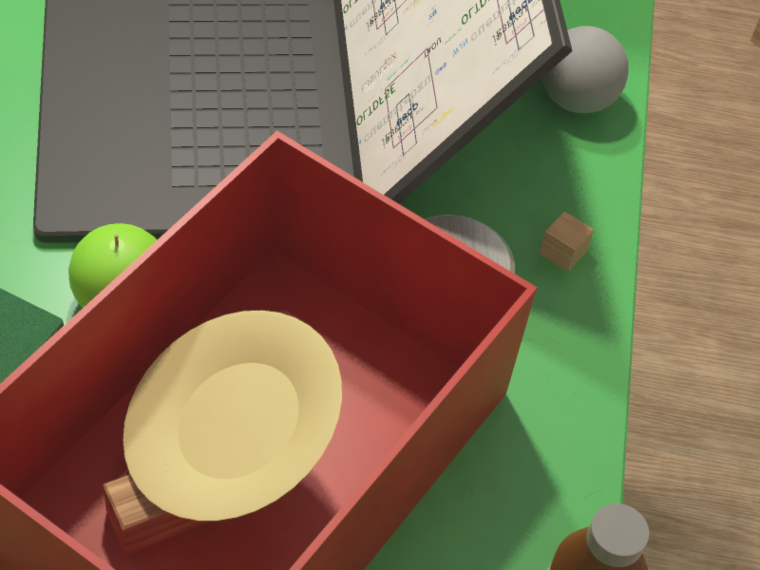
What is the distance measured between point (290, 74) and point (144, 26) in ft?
0.41

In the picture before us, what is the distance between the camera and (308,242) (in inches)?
39.43

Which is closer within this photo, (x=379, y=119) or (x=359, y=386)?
(x=359, y=386)

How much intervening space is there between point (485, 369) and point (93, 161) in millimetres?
351

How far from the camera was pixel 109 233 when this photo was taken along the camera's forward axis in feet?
3.15

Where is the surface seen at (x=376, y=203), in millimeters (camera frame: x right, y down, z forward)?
(-2, -51, 924)

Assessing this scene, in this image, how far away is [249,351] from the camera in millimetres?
904

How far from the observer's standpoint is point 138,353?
0.94 m

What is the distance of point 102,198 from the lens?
1.04m

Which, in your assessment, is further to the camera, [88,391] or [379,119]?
[379,119]

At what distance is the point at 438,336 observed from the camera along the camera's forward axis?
979 millimetres

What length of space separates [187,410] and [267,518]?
8.4 cm

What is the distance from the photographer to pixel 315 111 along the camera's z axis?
110.6 centimetres

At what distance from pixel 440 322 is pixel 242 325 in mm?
138

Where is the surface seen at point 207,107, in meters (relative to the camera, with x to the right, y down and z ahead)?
(-0.130, -0.133, 1.098)

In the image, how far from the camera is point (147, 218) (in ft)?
3.38
